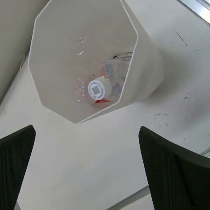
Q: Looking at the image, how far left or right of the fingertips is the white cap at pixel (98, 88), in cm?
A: 1.2 centimetres to the right
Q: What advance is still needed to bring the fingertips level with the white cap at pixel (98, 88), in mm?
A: 96 millimetres
